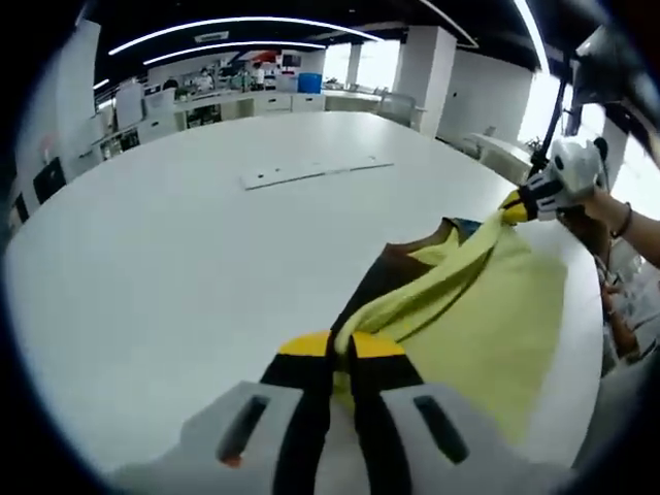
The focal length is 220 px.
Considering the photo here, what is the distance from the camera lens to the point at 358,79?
509.9cm

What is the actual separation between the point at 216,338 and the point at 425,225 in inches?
10.37

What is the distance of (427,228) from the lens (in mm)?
263

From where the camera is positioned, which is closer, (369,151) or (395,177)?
(395,177)

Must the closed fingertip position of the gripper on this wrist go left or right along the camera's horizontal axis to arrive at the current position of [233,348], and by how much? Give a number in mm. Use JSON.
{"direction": "left", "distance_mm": 73}

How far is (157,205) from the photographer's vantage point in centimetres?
23.9

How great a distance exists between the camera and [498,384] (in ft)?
0.35

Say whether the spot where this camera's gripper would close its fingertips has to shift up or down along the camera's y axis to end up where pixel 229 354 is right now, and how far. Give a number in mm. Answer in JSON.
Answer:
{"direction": "down", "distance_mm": 29}

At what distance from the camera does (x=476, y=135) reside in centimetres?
170.9

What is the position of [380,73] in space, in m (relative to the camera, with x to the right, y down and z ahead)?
(1.101, -4.472, 4.444)

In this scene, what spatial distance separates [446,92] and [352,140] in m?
4.75

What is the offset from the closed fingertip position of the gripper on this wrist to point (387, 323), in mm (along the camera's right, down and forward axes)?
(37, 6, 18)

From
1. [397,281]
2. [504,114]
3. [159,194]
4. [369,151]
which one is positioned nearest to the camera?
[397,281]

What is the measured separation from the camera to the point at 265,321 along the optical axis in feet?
0.49

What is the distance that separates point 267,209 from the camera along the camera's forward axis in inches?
10.04

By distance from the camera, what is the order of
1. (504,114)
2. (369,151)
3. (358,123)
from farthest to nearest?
(504,114) → (358,123) → (369,151)

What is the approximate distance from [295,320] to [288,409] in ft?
0.35

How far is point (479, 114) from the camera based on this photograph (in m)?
3.49

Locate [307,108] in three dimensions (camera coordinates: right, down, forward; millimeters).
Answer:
(-331, -1434, 2018)

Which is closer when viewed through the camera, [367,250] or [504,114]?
[367,250]

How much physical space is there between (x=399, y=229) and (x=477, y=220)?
0.541 feet

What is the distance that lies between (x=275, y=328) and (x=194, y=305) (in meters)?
0.07

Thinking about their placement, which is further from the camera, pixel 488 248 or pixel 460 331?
pixel 488 248

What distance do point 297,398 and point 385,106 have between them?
3045 mm

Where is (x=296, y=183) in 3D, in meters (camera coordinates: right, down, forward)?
(-0.063, -0.087, 0.311)

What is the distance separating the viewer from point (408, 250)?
0.22 m

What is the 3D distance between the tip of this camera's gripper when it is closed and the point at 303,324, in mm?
39
